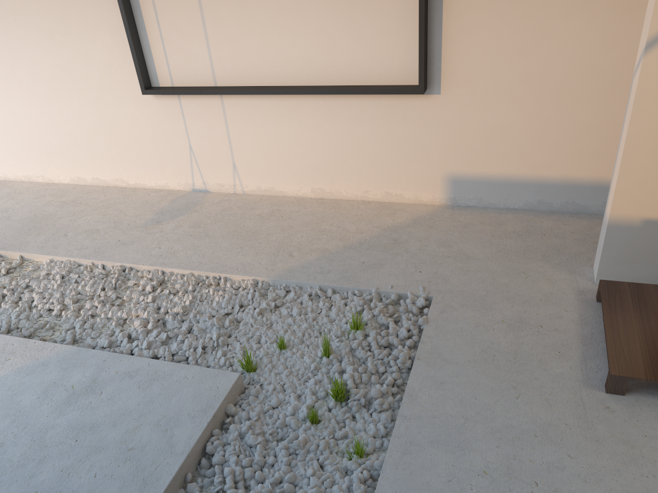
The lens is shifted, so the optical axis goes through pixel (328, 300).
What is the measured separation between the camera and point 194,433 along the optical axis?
221 centimetres

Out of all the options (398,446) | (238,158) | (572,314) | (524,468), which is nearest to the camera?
(524,468)

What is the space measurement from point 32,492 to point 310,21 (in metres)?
2.88

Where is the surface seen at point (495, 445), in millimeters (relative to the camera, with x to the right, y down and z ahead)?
(621, 541, 2111)

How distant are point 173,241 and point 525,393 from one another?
7.93 feet

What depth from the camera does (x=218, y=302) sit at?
3.12m

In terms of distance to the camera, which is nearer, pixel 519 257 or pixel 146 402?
pixel 146 402

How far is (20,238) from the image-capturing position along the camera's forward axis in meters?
3.95

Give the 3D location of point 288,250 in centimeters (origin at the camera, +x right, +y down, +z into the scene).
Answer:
(-25, -30, 347)

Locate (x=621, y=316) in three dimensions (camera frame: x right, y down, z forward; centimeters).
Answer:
(129, 7, 251)

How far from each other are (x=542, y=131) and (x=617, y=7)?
706mm

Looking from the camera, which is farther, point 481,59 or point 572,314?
point 481,59

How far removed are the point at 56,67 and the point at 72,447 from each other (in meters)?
3.14

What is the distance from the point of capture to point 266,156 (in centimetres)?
401

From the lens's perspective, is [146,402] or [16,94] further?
[16,94]

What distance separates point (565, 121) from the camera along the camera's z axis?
328 cm

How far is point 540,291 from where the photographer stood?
9.49 feet

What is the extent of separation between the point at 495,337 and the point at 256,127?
2.27 meters

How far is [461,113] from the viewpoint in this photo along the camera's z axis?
11.3 ft

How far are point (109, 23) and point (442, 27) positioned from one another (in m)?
2.22

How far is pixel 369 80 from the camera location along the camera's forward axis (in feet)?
11.4

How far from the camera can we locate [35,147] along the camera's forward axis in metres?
4.63

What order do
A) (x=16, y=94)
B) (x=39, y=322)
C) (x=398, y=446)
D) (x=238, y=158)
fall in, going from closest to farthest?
(x=398, y=446)
(x=39, y=322)
(x=238, y=158)
(x=16, y=94)
